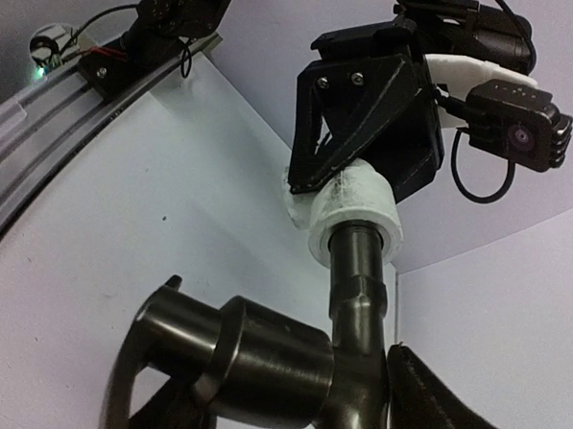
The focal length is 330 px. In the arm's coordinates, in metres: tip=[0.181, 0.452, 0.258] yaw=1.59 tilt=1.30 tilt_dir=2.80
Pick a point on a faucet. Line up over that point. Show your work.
Faucet: pixel (358, 290)
Where the gripper would land: (307, 364)
Gap right in the picture ≈ 0.004 m
Gap up in the picture ≈ 0.022 m
Picture right, in the arm's axes = (cos(yaw), sin(yaw)) = (cos(1.59), sin(1.59)) = (-0.019, 1.000)
Picture up, in the arm's axes = (-sin(yaw), cos(yaw)) = (-1.000, -0.019)
Move = gap right × picture right + gap up × picture up = 0.004 × (-0.019, 1.000) + 0.022 × (-1.000, -0.019) = (-0.022, 0.004) m
Goal = tip + move = (0.181, 0.452) + (-0.022, 0.004) = (0.159, 0.456) m
Distance to move = √((-0.022)² + 0.004²) = 0.022 m
Lined up already (within 0.02 m)? 0.022 ≥ 0.02, so no
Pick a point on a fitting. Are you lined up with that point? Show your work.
Fitting: pixel (358, 210)
Where the gripper would land: (307, 364)
Gap right in the picture ≈ 0.004 m
Gap up in the picture ≈ 0.052 m
Picture right, in the arm's axes = (cos(yaw), sin(yaw)) = (cos(1.59), sin(1.59)) = (-0.019, 1.000)
Picture up, in the arm's axes = (-sin(yaw), cos(yaw)) = (-1.000, -0.019)
Move = gap right × picture right + gap up × picture up = 0.004 × (-0.019, 1.000) + 0.052 × (-1.000, -0.019) = (-0.052, 0.003) m
Goal = tip + move = (0.181, 0.452) + (-0.052, 0.003) = (0.129, 0.455) m
Distance to move = √((-0.052)² + 0.003²) = 0.052 m
Lined up (within 0.02 m)? 0.052 ≥ 0.02, so no
